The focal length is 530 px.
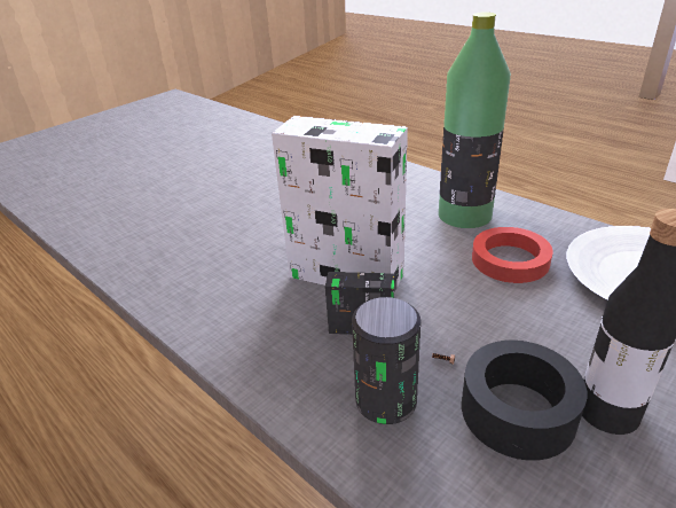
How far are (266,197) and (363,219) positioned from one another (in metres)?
0.362

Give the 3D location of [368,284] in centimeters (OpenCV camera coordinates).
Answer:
(3.6, 3.6, 62.7)

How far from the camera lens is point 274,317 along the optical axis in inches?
27.73

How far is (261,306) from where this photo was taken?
72.3 cm

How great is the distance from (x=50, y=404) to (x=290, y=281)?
1.209m

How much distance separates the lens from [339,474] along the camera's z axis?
511mm

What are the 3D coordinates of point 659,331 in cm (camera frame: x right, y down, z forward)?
(27.2, 6.6, 45.6)

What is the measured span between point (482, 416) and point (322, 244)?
1.006ft

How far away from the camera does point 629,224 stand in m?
2.237

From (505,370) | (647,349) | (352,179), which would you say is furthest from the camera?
(352,179)

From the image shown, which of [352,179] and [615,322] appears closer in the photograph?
[615,322]

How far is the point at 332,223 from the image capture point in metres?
0.688

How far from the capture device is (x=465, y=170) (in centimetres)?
80.5

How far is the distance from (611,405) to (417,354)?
190 millimetres

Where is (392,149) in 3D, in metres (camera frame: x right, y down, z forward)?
(0.061, -0.117, 0.601)

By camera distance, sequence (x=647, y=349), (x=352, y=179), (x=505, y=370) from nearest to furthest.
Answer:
(x=647, y=349), (x=505, y=370), (x=352, y=179)

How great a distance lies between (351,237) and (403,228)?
7.7 centimetres

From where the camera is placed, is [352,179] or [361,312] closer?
[361,312]

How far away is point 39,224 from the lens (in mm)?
944

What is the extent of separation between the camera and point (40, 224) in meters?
0.944

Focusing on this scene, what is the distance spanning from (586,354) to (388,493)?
0.960ft

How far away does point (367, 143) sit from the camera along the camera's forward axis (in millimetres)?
607
